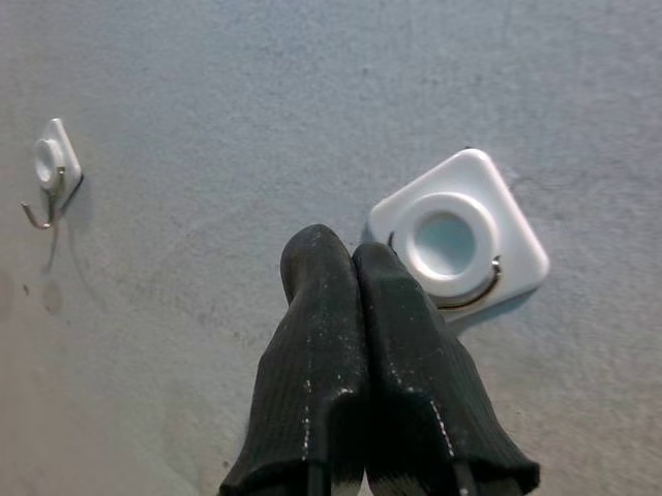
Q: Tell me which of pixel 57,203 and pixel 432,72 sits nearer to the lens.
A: pixel 432,72
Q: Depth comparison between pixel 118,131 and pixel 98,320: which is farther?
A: pixel 98,320
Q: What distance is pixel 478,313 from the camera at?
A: 5.1 inches
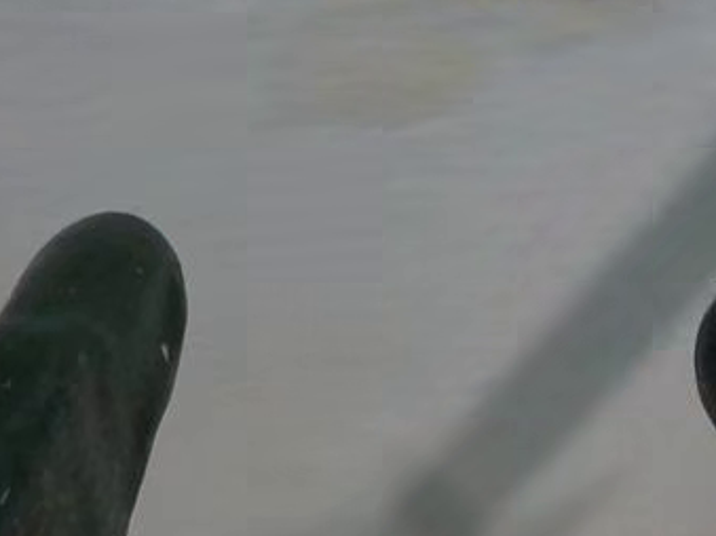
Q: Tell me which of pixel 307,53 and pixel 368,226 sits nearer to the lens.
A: pixel 307,53
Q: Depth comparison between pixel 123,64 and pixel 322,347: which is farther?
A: pixel 322,347
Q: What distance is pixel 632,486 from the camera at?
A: 11.8 inches
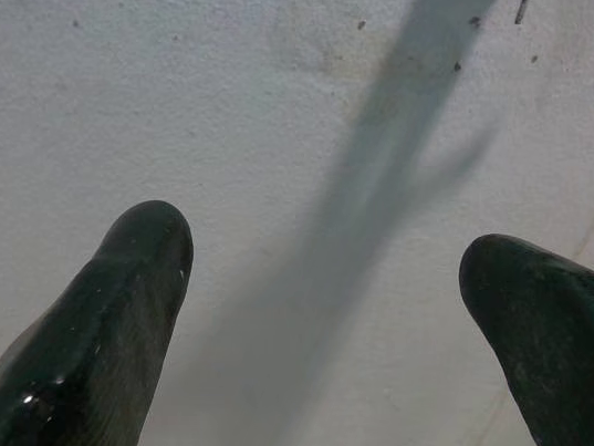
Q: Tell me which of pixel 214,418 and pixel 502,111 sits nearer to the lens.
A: pixel 502,111
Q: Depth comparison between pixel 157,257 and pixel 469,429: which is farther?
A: pixel 469,429
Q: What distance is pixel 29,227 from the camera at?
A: 9.5 inches
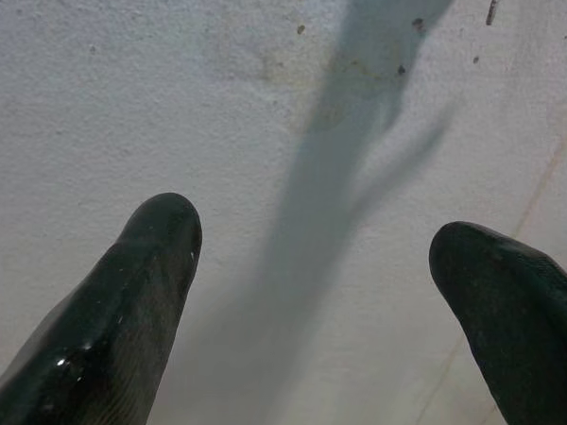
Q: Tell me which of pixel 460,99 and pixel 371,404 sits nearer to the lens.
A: pixel 460,99
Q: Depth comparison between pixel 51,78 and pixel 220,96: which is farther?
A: pixel 220,96
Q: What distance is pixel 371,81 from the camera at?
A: 8.4 inches
